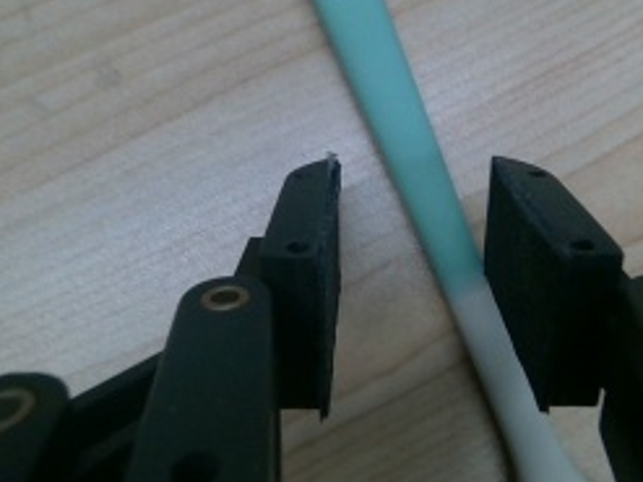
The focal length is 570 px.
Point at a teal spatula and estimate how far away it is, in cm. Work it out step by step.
Pixel: (391, 97)
Endpoints: (396, 188), (446, 167)
Span in pixels = √((446 − 396)² + (188 − 167)²) = 54 px
Physical span ≈ 1.1 cm
Distance from the camera = focal length × physical span ÷ span in pixels = 570 × 1.1 ÷ 54 = 11.6 cm
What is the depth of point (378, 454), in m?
0.11
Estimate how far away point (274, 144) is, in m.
0.12
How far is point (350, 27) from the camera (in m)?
0.12
